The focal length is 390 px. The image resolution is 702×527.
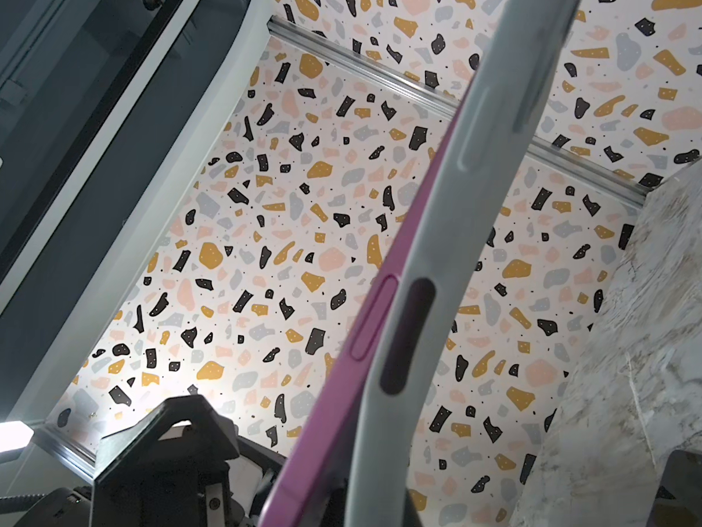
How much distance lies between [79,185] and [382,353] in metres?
2.35

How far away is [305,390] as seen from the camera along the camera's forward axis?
0.84 metres

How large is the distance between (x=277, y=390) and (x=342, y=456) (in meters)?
0.82

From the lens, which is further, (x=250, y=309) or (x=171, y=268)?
(x=171, y=268)

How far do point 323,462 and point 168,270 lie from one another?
98.8 cm

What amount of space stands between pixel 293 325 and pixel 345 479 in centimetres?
81.6

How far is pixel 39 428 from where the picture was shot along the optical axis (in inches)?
33.65

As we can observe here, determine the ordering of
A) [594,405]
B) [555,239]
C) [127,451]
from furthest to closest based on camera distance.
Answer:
[555,239] > [594,405] > [127,451]

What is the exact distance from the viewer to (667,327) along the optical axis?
495 mm

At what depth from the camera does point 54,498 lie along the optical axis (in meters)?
0.24

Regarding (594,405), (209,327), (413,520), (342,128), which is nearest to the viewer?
(413,520)

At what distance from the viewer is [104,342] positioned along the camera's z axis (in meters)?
0.93

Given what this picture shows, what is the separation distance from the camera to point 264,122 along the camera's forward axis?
1.01m

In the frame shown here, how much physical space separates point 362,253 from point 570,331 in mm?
471

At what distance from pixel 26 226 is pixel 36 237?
0.06m

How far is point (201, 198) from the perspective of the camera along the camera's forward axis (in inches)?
39.34

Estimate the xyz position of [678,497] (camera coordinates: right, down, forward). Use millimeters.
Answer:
(308, 206, 342)

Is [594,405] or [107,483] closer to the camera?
[107,483]

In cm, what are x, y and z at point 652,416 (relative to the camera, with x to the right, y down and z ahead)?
(36.0, 17.2, 44.0)

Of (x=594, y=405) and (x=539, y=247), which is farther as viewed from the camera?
(x=539, y=247)

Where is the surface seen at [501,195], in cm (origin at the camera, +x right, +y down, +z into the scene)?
(2.8, -1.2, 7.2)

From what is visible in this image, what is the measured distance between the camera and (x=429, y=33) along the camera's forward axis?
79.4cm

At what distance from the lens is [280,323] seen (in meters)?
0.89
